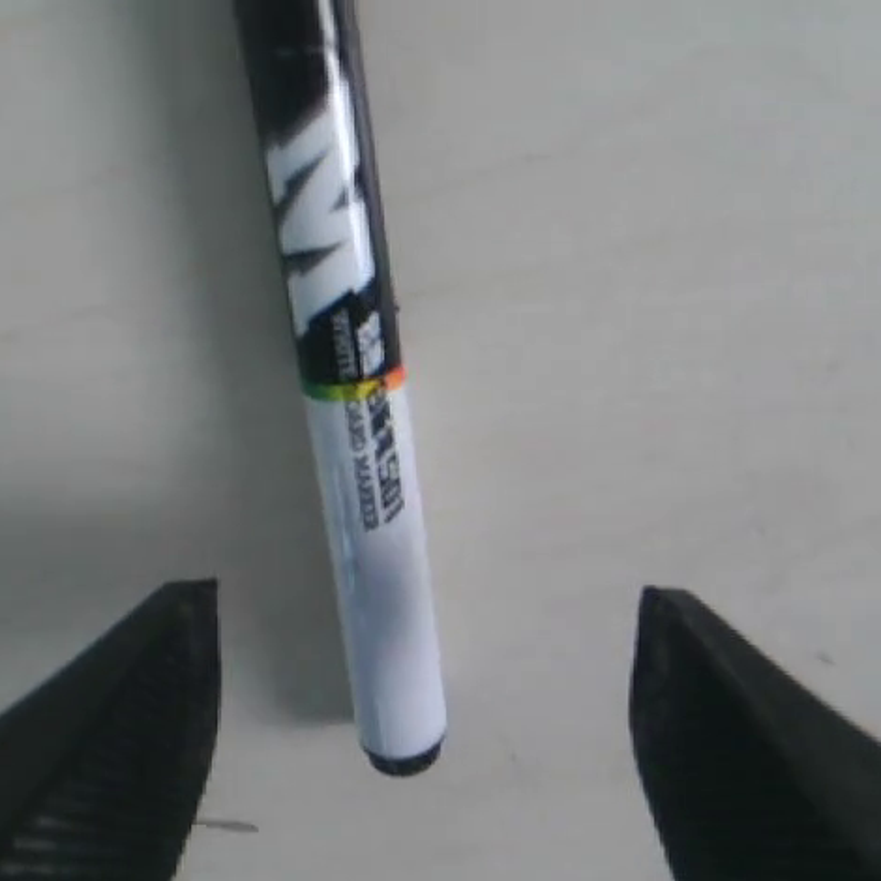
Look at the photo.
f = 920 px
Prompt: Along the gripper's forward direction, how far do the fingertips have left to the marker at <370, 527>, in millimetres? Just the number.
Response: 18

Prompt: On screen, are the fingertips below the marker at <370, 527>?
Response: yes

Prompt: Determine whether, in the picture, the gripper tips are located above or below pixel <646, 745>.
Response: above

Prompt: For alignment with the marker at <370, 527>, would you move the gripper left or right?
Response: left

